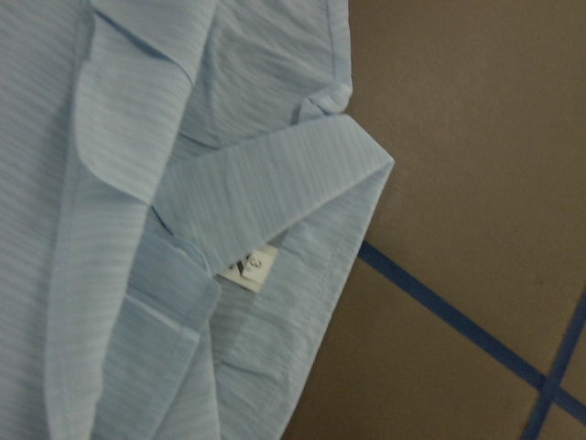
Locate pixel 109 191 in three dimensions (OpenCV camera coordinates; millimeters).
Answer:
(-87, -13, 200)

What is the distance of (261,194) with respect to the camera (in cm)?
21.9

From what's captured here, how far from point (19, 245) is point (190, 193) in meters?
0.079

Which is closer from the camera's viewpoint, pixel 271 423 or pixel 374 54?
pixel 271 423

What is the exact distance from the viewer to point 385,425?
0.221m

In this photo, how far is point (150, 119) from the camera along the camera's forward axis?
211 millimetres

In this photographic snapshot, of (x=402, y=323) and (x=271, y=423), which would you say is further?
(x=402, y=323)

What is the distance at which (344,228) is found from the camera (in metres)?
0.231

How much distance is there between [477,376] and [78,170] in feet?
0.777

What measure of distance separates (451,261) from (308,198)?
0.095m

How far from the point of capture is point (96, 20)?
21.3cm

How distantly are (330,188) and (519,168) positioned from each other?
134 millimetres

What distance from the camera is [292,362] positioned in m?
0.213

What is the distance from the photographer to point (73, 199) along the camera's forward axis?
197mm

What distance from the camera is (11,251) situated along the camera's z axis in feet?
0.616

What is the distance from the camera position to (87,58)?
207 mm

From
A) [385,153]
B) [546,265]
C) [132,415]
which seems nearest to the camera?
[132,415]

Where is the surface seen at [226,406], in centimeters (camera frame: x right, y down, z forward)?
(-3.2, 9.0, 20.2)

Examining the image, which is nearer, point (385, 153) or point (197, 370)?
point (197, 370)

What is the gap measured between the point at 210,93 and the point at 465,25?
177mm

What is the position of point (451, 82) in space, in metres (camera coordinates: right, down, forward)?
(0.100, -0.086, 0.267)

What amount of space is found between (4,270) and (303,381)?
148 mm

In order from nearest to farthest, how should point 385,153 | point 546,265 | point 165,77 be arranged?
point 165,77 < point 385,153 < point 546,265
